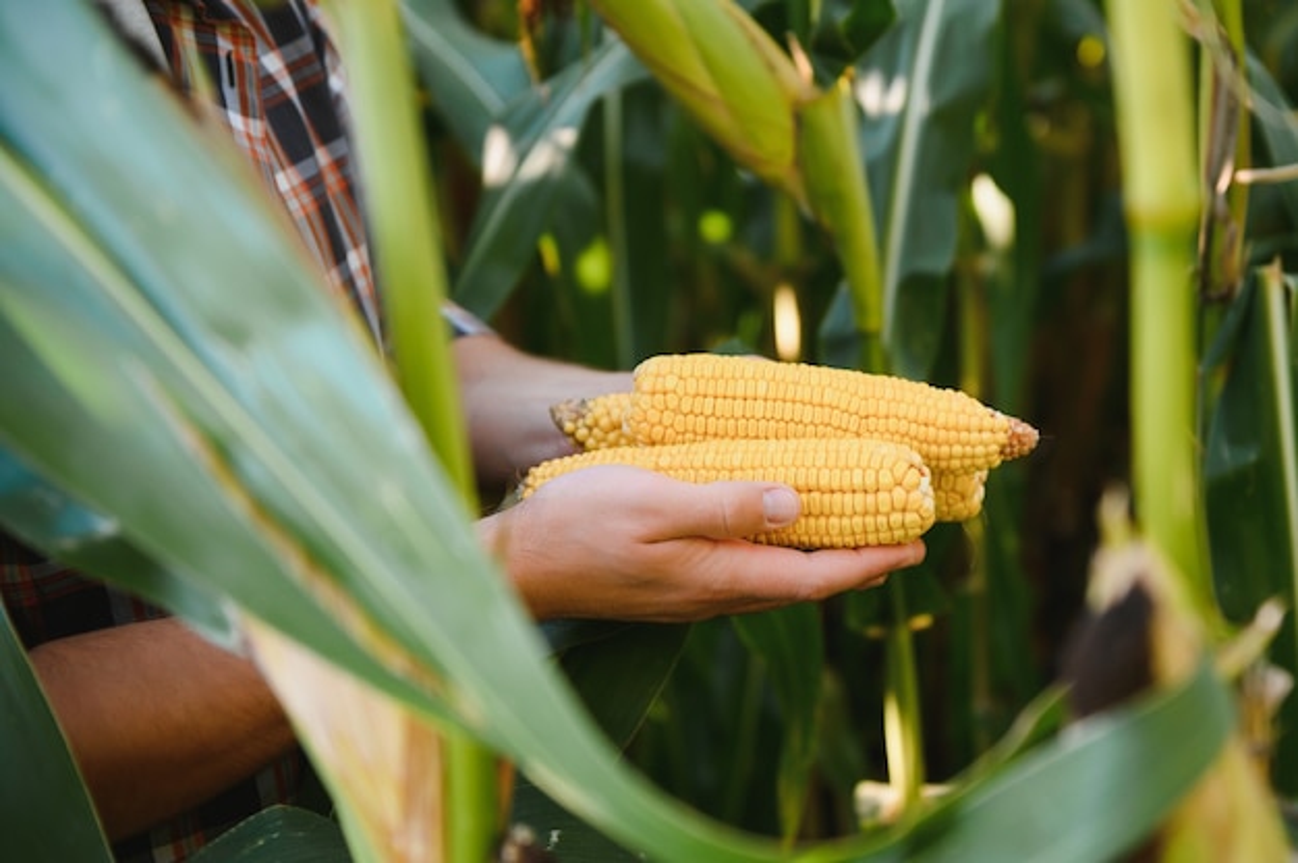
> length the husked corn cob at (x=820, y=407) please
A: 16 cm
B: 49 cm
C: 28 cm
A
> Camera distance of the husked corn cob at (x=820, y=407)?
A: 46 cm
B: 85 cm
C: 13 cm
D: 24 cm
B
